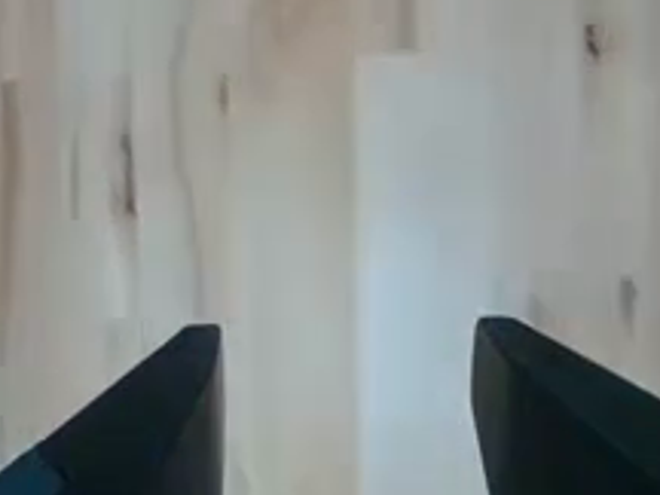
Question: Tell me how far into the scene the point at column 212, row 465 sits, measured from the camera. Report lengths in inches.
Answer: 3.7 in.

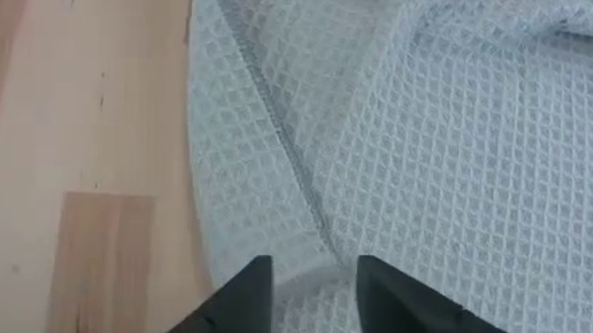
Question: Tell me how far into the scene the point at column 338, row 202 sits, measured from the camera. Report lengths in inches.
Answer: 7.8 in.

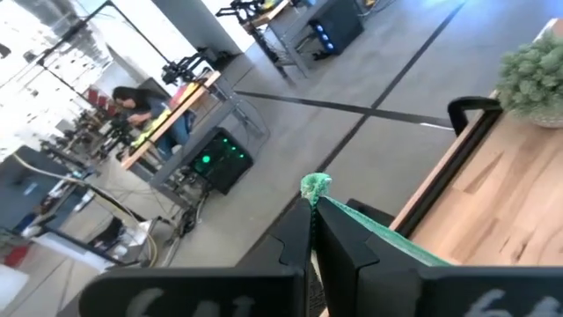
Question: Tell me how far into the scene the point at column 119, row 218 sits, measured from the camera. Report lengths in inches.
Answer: 122.8 in.

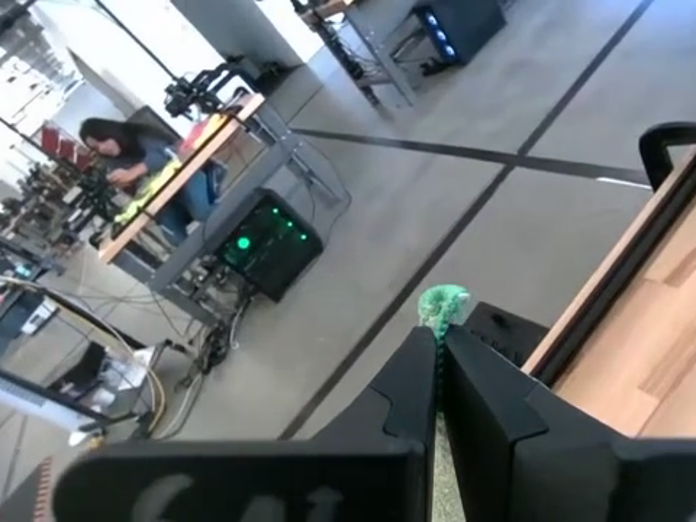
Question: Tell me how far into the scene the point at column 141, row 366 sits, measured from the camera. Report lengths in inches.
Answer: 118.7 in.

